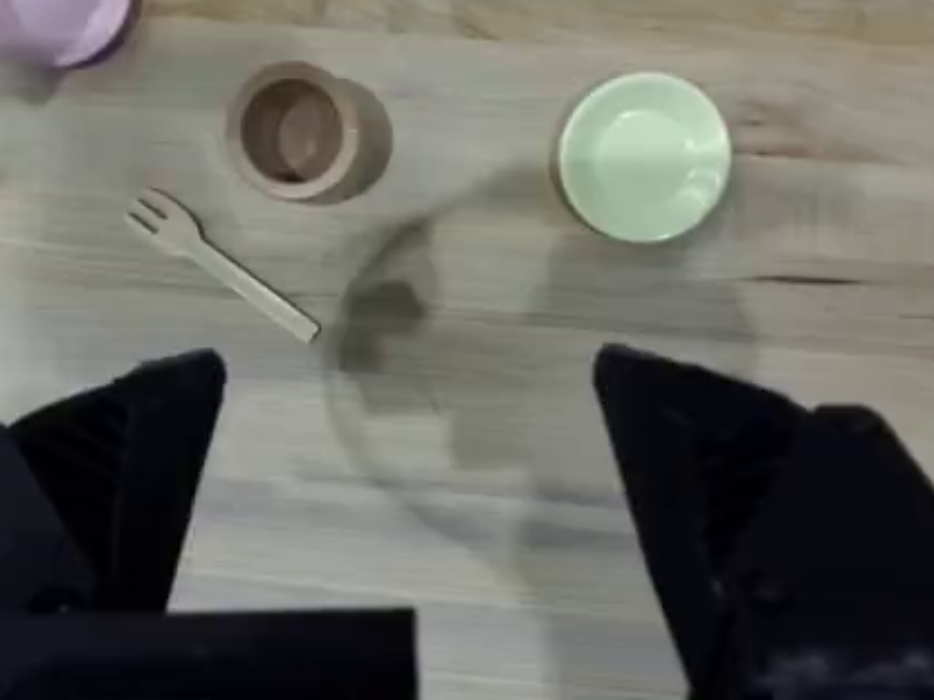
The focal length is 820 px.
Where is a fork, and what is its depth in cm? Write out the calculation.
Position in the image: (225, 272)
Edge pixels: (134, 200), (319, 332)
Size in pixels = √((319 - 134)² + (332 - 200)²) = 227 px
Actual size ≈ 11.5 cm
Distance from the camera = focal length × actual size / size in pixels = 820 × 11.5 / 227 = 41.5 cm
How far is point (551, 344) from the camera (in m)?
0.41
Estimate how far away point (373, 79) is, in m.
0.40
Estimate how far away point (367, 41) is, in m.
0.40
